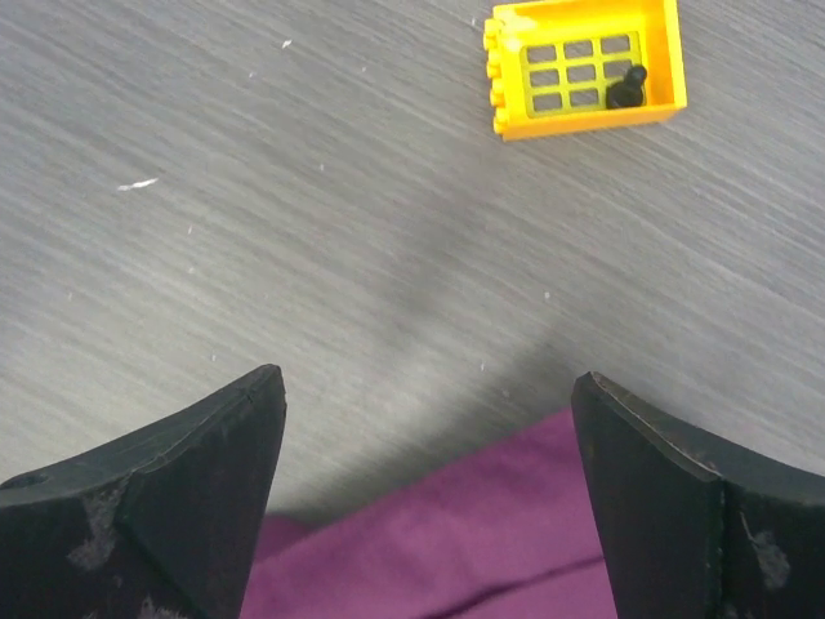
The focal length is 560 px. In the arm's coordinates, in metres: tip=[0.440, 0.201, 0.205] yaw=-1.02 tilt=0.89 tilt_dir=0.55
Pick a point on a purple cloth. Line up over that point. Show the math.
Purple cloth: pixel (473, 547)
Going straight down, the gripper lands at: (432, 351)
Gap right in the picture ≈ 0.019 m
Gap up in the picture ≈ -0.089 m
Picture right, in the arm's axes = (cos(yaw), sin(yaw)) = (cos(-1.02), sin(-1.02)) = (0.523, -0.852)
Picture up, in the arm's axes = (-sin(yaw), cos(yaw)) = (0.852, 0.523)
Move = gap right × picture right + gap up × picture up = 0.019 × (0.523, -0.852) + (-0.089) × (0.852, 0.523) = (-0.066, -0.063) m
Goal = tip + move = (0.440, 0.201) + (-0.066, -0.063) = (0.374, 0.138) m
Distance to move = √((-0.066)² + (-0.063)²) = 0.091 m
Lined up before the move (within 0.02 m)? 0.091 ≥ 0.02, so no
